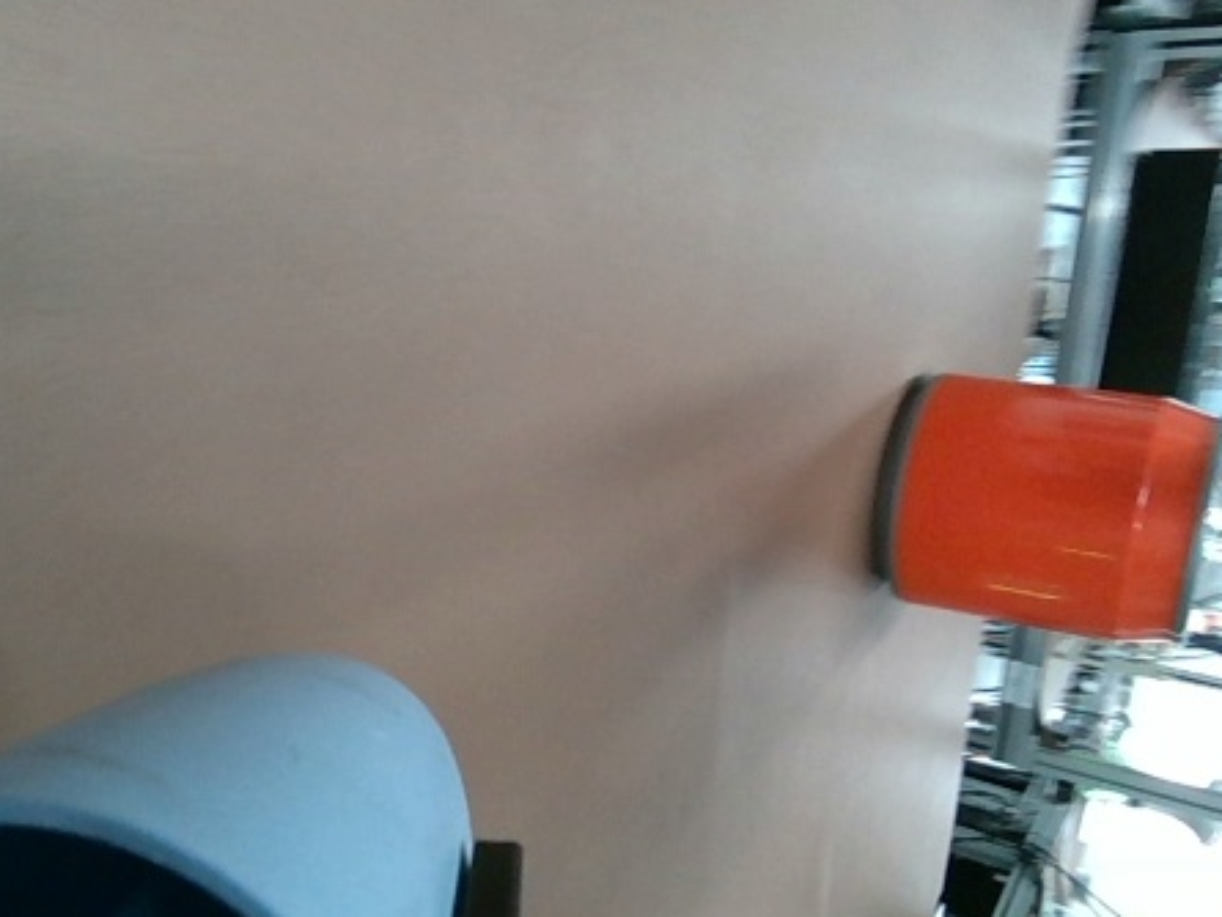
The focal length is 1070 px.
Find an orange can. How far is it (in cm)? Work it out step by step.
Position in the image: (1039, 503)
Opposite edges: (1020, 620), (1064, 388)
Span in the image = √((1064 − 1020)² + (620 − 388)²) = 236 px
Real span ≈ 16.1 cm
Distance = focal length × real span / span in the image = 1070 × 16.1 / 236 = 73.0 cm
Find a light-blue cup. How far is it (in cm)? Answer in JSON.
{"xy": [245, 830], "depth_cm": 10.1}
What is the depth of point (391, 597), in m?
0.338
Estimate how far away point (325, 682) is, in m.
0.153
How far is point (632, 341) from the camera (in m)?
0.434
